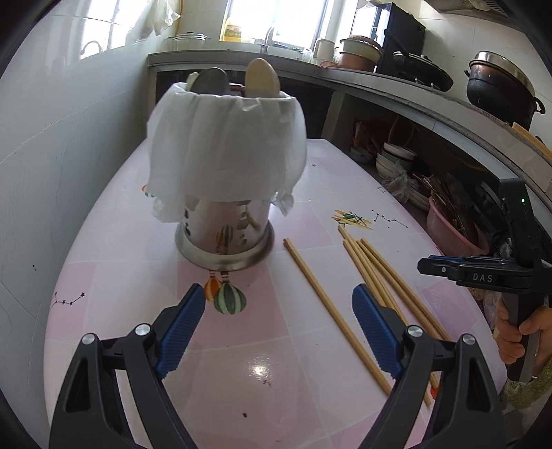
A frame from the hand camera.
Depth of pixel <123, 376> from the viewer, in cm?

10.7 centimetres.

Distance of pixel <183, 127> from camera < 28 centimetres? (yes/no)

Yes.

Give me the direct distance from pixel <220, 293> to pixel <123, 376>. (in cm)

12.5 centimetres.

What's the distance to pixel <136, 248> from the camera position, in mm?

206 millimetres.

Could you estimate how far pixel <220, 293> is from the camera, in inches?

7.6 inches.

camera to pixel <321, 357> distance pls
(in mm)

161 millimetres.

